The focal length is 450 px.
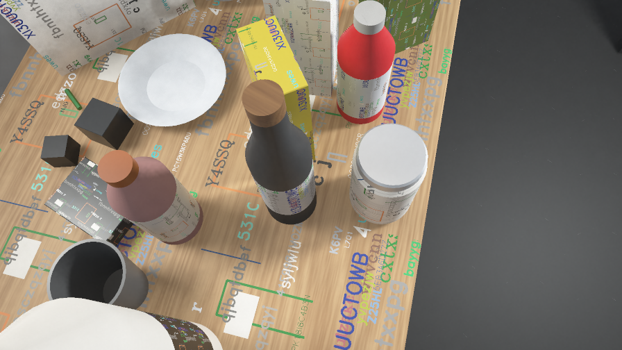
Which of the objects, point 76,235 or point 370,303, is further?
point 76,235

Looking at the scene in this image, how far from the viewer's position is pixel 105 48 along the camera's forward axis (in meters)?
0.616

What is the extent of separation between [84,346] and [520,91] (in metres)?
1.504

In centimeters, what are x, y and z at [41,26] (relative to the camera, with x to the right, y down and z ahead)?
(-32.2, -17.8, 53.8)

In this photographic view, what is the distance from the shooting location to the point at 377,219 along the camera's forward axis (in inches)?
19.44

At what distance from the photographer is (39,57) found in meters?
0.627

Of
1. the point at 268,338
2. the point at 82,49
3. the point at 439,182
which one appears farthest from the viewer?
the point at 439,182

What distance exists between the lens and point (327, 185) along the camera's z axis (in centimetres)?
53.7

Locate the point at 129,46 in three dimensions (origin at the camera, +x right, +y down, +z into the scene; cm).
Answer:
(-25.3, -18.0, 62.7)

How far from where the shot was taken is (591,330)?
118.7cm

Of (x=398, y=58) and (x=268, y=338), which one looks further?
(x=398, y=58)

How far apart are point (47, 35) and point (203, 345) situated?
42.2 centimetres

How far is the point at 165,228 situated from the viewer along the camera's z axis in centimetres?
45.9

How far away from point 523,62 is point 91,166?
4.640 feet

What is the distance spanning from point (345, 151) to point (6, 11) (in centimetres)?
41.5

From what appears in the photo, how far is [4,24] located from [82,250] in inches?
20.22

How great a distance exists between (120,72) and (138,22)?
73mm

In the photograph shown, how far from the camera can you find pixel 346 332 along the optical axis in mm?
476

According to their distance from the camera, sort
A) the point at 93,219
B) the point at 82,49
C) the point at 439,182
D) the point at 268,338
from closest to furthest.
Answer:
the point at 268,338, the point at 93,219, the point at 82,49, the point at 439,182

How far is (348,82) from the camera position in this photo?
491mm

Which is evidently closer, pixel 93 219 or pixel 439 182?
pixel 93 219

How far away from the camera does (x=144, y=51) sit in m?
0.601

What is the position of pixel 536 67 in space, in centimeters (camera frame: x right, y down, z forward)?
(74.9, -35.5, 148.9)
